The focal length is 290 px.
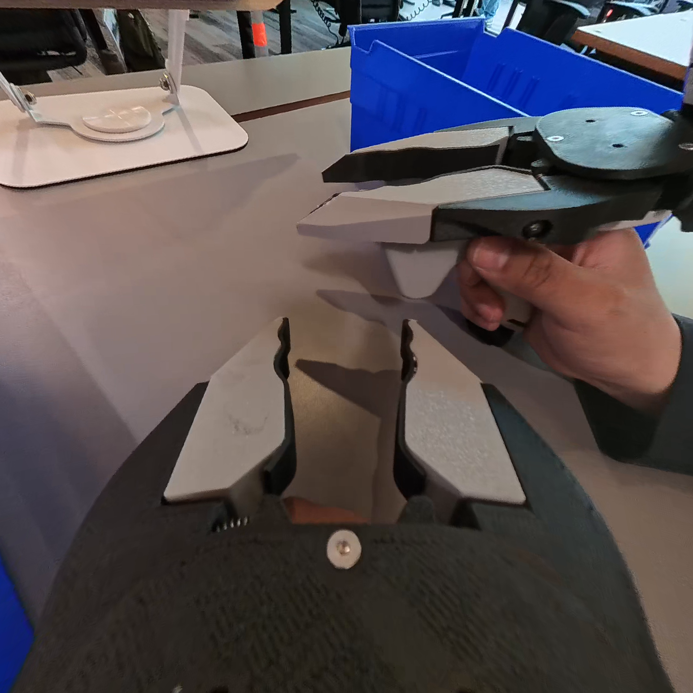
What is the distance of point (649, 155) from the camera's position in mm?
104

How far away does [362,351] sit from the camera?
201mm

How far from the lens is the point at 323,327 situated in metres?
0.208

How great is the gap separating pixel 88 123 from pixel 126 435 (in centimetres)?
32.7

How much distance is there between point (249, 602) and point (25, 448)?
0.590ft

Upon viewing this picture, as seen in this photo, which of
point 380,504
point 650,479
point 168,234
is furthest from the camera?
point 168,234

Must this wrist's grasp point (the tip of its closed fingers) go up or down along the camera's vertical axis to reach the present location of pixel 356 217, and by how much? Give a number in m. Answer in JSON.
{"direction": "up", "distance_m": 0.042}

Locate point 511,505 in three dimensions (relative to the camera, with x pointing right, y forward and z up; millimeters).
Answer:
(34, 60, -33)

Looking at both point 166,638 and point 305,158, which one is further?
point 305,158

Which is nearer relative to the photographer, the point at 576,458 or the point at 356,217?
the point at 356,217

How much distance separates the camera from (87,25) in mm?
1554

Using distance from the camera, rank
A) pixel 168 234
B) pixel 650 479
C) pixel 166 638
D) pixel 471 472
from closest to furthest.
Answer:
pixel 166 638 → pixel 471 472 → pixel 650 479 → pixel 168 234

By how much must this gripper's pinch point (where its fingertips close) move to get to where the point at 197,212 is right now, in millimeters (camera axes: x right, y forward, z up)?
(-130, 103, 103)

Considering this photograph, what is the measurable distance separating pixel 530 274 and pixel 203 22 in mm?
4475

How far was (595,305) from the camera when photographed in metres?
0.127

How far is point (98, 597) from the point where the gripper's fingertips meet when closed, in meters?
0.126

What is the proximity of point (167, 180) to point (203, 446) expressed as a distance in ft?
0.995

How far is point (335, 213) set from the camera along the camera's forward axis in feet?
0.432

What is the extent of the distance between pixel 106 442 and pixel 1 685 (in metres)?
0.086

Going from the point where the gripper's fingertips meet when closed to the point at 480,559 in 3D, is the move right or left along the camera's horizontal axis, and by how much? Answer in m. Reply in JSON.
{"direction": "right", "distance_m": 0.023}

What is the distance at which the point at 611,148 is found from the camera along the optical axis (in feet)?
0.365

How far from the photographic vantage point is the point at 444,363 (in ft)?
0.331

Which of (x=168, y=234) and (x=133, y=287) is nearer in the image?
(x=133, y=287)

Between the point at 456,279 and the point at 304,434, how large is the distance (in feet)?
0.595

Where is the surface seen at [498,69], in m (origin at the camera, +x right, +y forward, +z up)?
(0.180, 0.345, 0.328)

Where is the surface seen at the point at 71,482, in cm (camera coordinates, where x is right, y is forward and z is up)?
(-13.4, 14.1, -6.6)

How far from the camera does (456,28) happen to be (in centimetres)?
32.2
